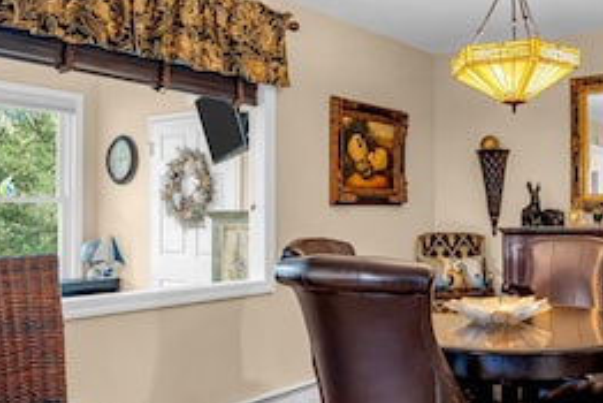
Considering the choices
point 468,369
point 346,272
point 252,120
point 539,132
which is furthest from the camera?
point 539,132

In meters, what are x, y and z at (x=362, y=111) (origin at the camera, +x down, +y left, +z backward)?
(-0.59, -0.42, -4.83)

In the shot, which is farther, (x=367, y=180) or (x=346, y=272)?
(x=367, y=180)

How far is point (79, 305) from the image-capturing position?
3.24 m

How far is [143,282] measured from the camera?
225 inches

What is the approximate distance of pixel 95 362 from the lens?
3.30 metres

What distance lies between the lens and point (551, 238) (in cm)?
424

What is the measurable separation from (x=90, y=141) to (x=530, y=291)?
3.58 metres

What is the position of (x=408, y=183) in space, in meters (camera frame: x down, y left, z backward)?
(-0.13, -0.80, -5.30)

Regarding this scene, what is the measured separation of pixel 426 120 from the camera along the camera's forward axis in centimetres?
554

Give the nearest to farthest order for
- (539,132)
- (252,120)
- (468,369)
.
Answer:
(468,369), (252,120), (539,132)

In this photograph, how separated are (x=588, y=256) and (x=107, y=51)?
2.55 meters

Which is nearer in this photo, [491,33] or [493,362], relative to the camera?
[493,362]

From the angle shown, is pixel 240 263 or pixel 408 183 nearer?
pixel 240 263

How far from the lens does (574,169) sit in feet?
16.0

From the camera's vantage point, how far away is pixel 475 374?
2.32 m

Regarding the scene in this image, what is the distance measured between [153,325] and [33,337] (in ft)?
2.50

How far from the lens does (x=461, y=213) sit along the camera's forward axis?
544 centimetres

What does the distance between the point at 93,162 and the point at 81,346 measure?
2.80 meters

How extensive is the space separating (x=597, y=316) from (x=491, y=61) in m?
1.17

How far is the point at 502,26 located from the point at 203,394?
9.78ft

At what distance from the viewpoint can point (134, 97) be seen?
18.3 feet

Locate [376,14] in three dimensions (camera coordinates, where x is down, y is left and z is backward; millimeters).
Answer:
(-1171, -489, -4581)
